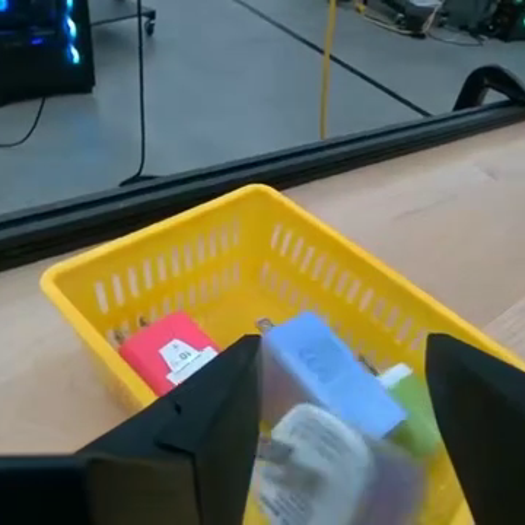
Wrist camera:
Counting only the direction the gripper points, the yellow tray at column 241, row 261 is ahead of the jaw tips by 131 millimetres.
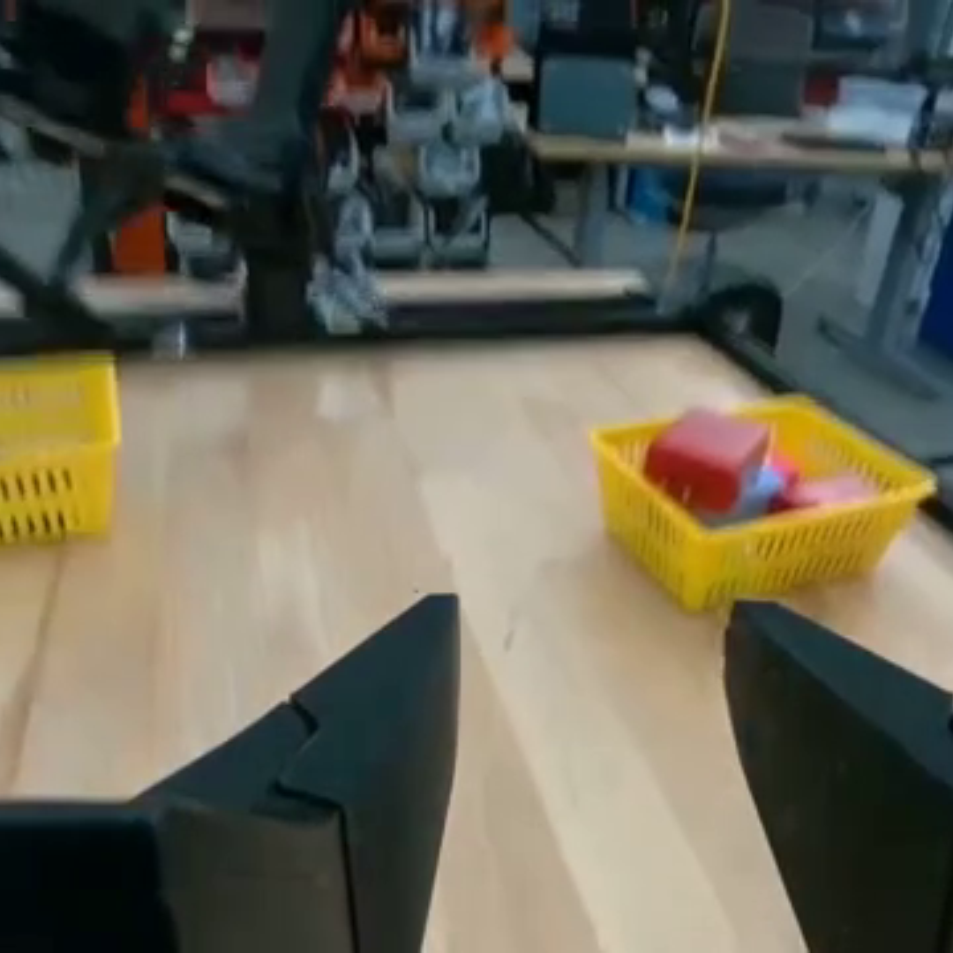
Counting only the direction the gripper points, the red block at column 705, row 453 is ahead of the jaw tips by 299 millimetres.
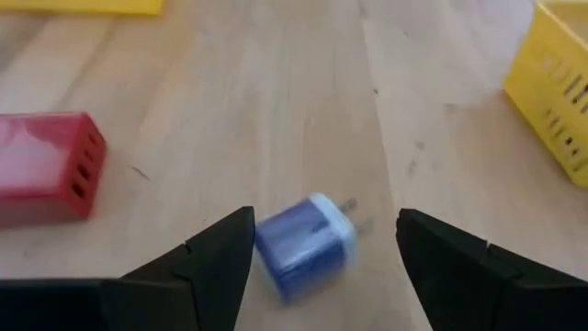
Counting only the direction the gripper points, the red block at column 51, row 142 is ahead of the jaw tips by 23 millimetres.
